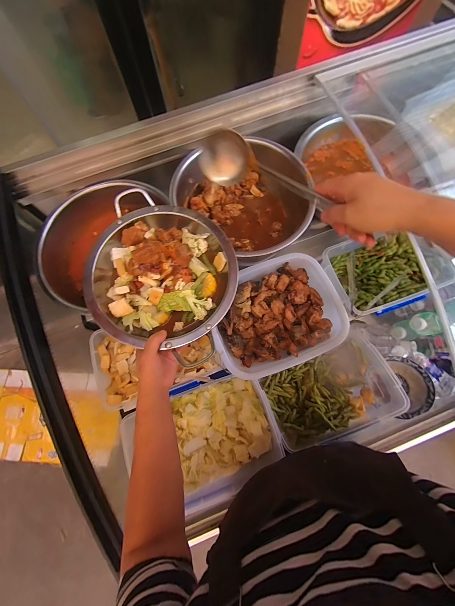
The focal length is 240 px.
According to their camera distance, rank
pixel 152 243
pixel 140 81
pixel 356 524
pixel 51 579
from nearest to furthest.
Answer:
pixel 356 524
pixel 152 243
pixel 140 81
pixel 51 579

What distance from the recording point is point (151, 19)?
1.337 meters

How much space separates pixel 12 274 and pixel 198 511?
2.014 ft

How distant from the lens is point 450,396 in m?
0.592

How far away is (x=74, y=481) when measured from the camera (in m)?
0.401

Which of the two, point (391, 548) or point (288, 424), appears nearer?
point (391, 548)

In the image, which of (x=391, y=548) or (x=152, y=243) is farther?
(x=152, y=243)

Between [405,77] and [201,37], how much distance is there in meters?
1.396

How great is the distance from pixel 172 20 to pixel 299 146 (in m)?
1.565

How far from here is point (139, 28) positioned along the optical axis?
75.6 centimetres

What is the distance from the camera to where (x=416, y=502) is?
8.25 inches

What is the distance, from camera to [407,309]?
2.287 ft

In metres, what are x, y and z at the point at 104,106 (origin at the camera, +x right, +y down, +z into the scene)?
(-0.778, -1.242, 1.496)

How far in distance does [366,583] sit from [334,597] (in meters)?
0.025

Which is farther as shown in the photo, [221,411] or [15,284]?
[221,411]

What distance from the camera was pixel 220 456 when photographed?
636 millimetres

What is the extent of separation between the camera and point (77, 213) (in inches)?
23.31

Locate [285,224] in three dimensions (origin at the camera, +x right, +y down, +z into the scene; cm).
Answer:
(15.7, -21.4, 64.8)

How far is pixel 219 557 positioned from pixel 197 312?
1.009ft

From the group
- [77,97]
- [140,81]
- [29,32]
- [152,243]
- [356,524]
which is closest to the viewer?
[356,524]

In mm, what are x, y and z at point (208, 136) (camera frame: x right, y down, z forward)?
(-31, -280, 399)

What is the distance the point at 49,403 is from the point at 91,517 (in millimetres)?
203

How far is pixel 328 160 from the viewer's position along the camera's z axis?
662mm
